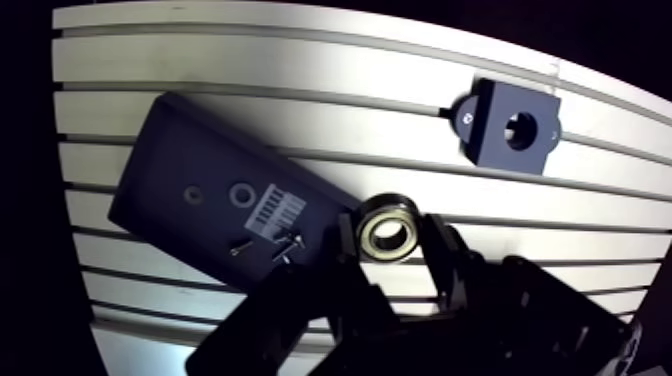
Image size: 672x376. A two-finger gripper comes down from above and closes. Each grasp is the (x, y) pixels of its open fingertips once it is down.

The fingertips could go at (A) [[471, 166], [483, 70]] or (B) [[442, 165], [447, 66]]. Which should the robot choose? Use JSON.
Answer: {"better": "A", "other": "misses"}

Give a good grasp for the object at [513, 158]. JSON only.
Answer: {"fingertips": [[491, 170], [508, 75]]}

